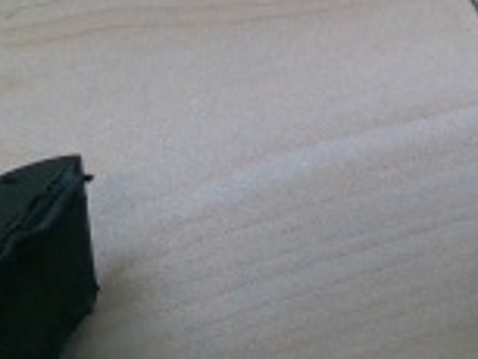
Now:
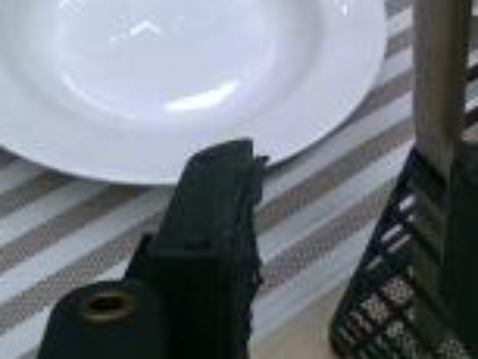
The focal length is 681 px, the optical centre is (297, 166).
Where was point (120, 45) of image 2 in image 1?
out of view
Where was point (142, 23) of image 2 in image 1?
out of view
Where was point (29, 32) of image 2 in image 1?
out of view
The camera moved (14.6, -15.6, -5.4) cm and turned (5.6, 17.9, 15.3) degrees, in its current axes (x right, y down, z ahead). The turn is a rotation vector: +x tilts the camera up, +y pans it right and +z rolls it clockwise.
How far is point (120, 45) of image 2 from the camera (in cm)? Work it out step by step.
Same point in image 1: out of view, so can't triangulate
Estimated depth ≈ 33.1 cm
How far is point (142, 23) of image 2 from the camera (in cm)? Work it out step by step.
Same point in image 1: out of view, so can't triangulate
Estimated depth ≈ 34.3 cm
